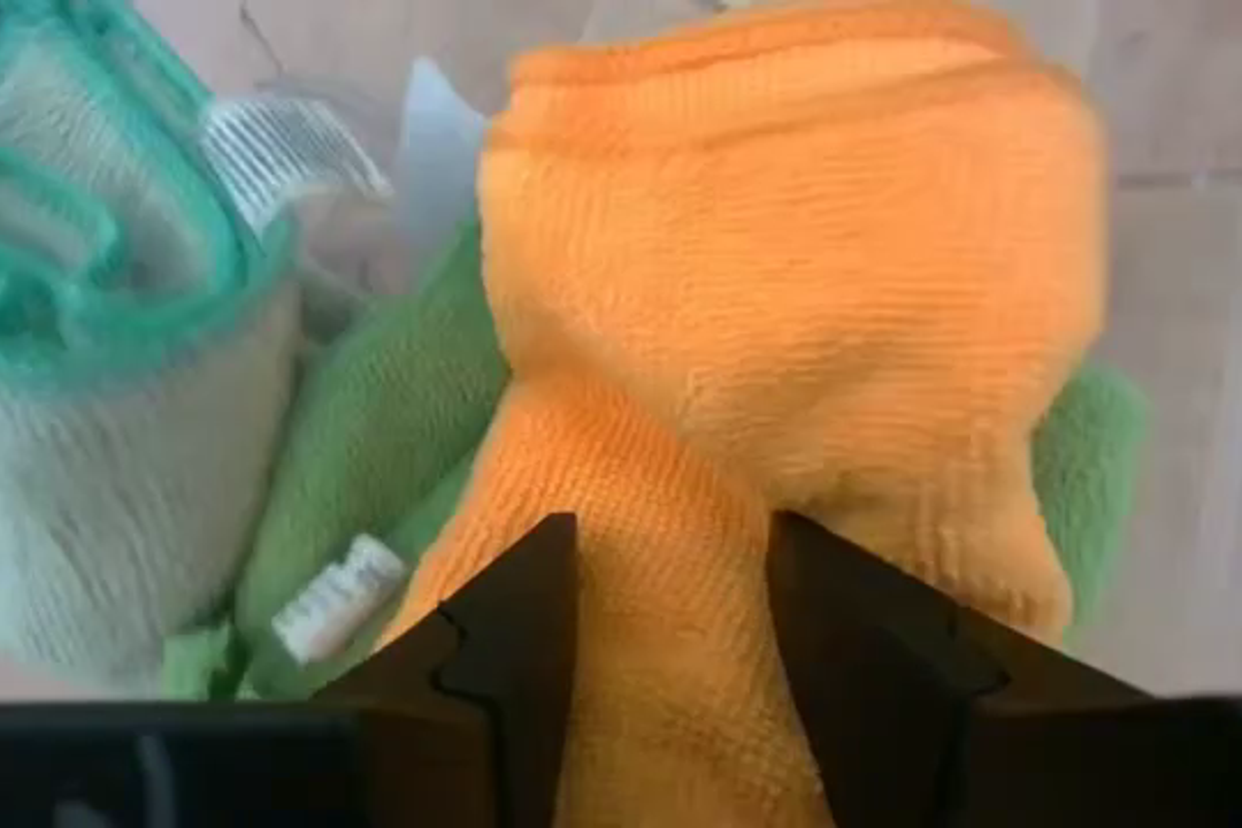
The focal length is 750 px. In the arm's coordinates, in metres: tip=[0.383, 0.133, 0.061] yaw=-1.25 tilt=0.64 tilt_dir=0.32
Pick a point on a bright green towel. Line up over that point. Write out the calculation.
Bright green towel: at (385, 461)
Going straight down, the gripper lands at: (677, 549)
Error right in the picture ≈ -0.047 m
Error up in the picture ≈ 0.016 m
Picture right, in the arm's axes = (cos(yaw), sin(yaw)) = (cos(-1.25), sin(-1.25)) = (0.315, -0.949)
Picture up, in the arm's axes = (-sin(yaw), cos(yaw)) = (0.949, 0.315)
Move = error right * picture right + error up * picture up = -0.047 * (0.315, -0.949) + 0.016 * (0.949, 0.315) = (0.000, 0.050) m
Goal = tip + move = (0.383, 0.133) + (0.000, 0.050) = (0.383, 0.183) m
Length of the move = sqrt(0.000^2 + 0.050^2) = 0.050 m
Lined up before moving (within 0.02 m)? 0.050 >= 0.02, so no
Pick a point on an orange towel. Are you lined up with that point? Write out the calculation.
Orange towel: at (790, 300)
Going straight down, the gripper lands at: (677, 549)
Error right in the picture ≈ 0.013 m
Error up in the picture ≈ 0.026 m
Picture right, in the arm's axes = (cos(yaw), sin(yaw)) = (cos(-1.25), sin(-1.25)) = (0.315, -0.949)
Picture up, in the arm's axes = (-sin(yaw), cos(yaw)) = (0.949, 0.315)
Move = error right * picture right + error up * picture up = 0.013 * (0.315, -0.949) + 0.026 * (0.949, 0.315) = (0.029, -0.004) m
Goal = tip + move = (0.383, 0.133) + (0.029, -0.004) = (0.412, 0.129) m
Length of the move = sqrt(0.029^2 + (-0.004)^2) = 0.029 m
Lined up (within 0.02 m)? 0.029 >= 0.02, so no
